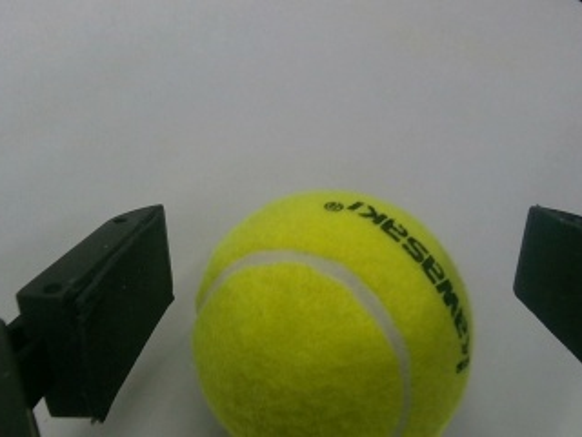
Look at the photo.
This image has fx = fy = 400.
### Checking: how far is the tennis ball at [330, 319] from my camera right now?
2.8 in.

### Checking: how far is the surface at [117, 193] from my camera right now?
5.4 in.

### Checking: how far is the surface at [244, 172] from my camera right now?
5.9 in.

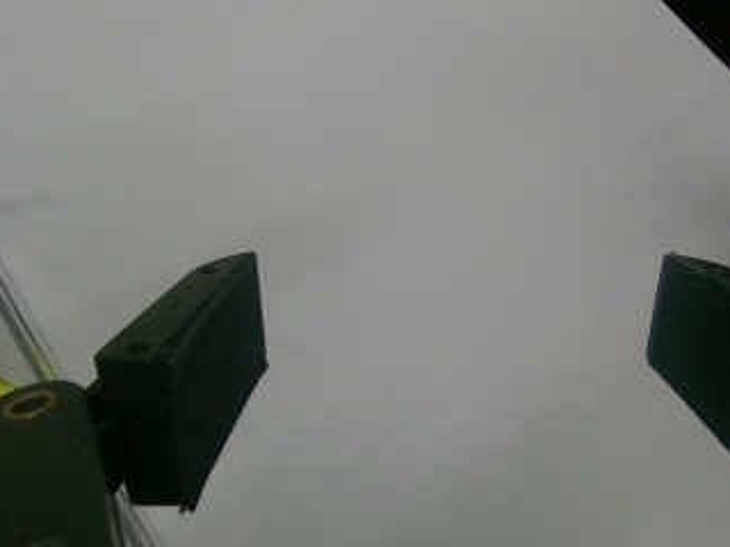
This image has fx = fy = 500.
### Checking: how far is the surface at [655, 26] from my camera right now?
17.2 in.

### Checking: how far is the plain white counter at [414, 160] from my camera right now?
11.4 in.

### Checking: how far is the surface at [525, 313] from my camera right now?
10.5 in.

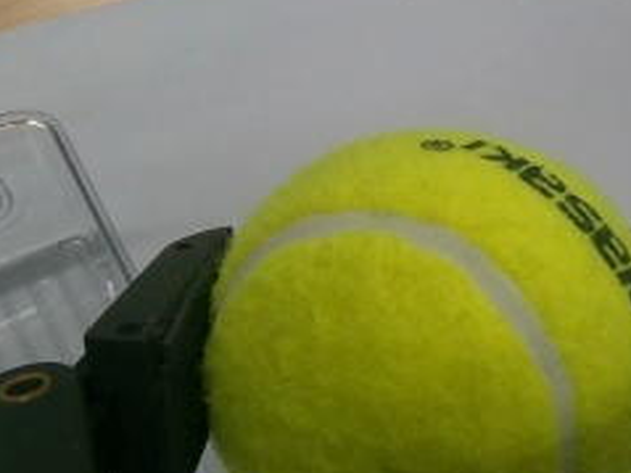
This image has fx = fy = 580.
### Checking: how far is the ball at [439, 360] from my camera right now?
2.1 in.

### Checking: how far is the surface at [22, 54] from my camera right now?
10.8 in.

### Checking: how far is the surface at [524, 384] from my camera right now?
2.1 in.

